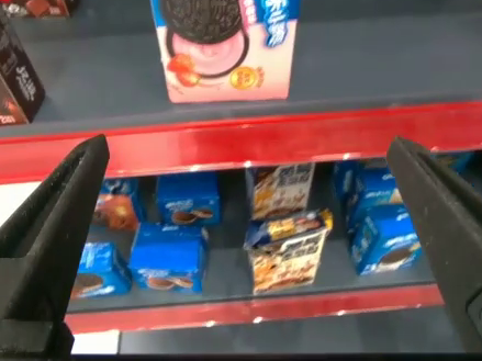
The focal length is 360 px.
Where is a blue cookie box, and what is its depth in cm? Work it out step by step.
Location: (169, 249)
Endpoints: (132, 254), (206, 260)
Apparent size = sqrt((206 - 132)**2 + (260 - 254)**2) = 74 px
Real size ~ 12.0 cm
Distance = focal length * real size / apparent size = 360 * 12.0 / 74 = 58.4 cm
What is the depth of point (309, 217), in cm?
53.2
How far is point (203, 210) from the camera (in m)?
0.67
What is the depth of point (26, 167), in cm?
29.8
